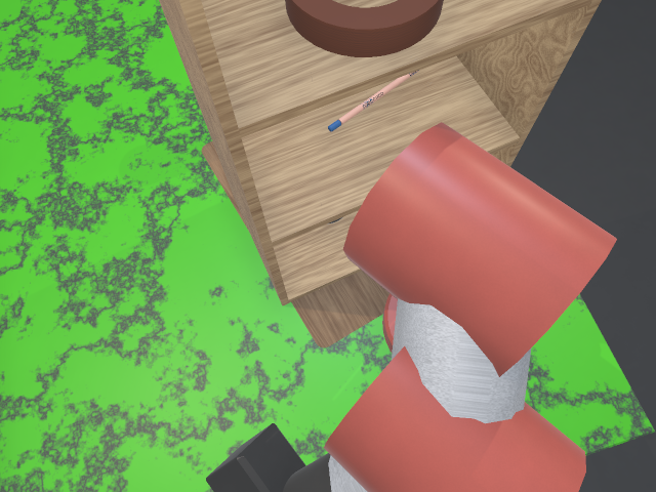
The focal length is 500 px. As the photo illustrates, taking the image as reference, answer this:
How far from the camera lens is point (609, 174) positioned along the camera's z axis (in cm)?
161.3

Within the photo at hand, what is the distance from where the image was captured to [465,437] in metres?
0.267

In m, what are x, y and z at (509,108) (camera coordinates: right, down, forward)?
(0.189, -0.143, 0.520)

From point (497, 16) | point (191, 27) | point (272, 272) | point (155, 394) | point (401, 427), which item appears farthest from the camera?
point (155, 394)

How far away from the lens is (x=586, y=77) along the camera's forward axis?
70.26 inches

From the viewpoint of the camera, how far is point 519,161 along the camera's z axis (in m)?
1.642

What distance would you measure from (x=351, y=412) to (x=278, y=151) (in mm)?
317

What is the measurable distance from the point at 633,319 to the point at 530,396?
103.2cm

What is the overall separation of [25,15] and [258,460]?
890 millimetres

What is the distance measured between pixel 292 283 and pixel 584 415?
0.379 m

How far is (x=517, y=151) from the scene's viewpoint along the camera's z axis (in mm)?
551

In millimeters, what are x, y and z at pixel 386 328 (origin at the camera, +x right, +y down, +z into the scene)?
(70, 98, 596)

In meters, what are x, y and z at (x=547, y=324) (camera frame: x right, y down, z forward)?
(0.106, 0.038, 0.241)

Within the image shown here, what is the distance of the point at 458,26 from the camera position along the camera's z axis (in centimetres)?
35.8

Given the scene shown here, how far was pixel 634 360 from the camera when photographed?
136.5 cm

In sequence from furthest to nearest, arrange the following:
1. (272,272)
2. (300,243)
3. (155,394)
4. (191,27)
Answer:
(300,243) → (155,394) → (272,272) → (191,27)

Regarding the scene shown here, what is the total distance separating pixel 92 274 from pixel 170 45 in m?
0.414

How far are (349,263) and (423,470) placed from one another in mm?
402

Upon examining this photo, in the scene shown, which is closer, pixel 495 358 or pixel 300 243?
pixel 495 358

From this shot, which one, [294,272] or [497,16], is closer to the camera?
[497,16]

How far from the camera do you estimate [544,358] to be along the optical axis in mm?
609

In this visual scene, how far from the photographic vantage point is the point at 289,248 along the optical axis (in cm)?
66.7

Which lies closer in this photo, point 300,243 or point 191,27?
point 191,27
